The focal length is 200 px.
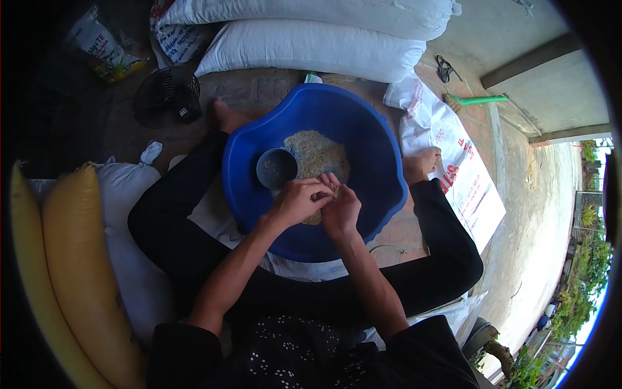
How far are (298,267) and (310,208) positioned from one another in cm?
33.2

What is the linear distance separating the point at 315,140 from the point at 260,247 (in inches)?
16.05

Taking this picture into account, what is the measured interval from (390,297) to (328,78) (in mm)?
713

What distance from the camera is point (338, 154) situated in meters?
0.649

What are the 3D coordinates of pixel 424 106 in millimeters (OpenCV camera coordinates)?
(400, -336, 592)

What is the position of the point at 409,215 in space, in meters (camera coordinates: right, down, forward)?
(0.366, 0.066, 0.709)

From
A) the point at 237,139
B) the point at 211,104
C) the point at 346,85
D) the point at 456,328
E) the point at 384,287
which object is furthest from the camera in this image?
the point at 456,328

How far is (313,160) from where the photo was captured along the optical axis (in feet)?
2.113

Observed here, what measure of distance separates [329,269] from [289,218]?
361 mm

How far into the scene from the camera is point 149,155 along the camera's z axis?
0.481 m

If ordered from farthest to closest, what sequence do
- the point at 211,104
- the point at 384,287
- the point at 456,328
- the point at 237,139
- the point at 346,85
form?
the point at 456,328, the point at 346,85, the point at 211,104, the point at 237,139, the point at 384,287

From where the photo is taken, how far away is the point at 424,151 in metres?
0.648

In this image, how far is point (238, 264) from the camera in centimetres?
34.4

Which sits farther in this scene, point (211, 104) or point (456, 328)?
point (456, 328)

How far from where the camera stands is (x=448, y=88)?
2.394 ft

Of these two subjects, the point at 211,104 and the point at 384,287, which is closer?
the point at 384,287

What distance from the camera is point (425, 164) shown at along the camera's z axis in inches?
23.87

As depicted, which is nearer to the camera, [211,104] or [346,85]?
[211,104]

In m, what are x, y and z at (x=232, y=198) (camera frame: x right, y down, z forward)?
(-0.197, -0.001, 0.445)

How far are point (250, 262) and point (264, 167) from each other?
0.330 metres

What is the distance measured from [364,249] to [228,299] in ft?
0.980

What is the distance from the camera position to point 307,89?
456 millimetres

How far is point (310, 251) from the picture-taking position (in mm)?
488
